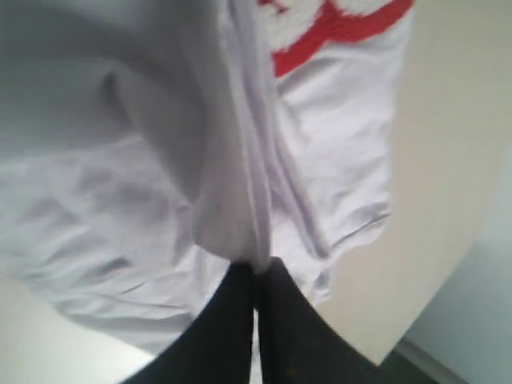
What's the spacing between the jaw tips and the cloth at (158,155), in centimetres? Just the number.
6.1
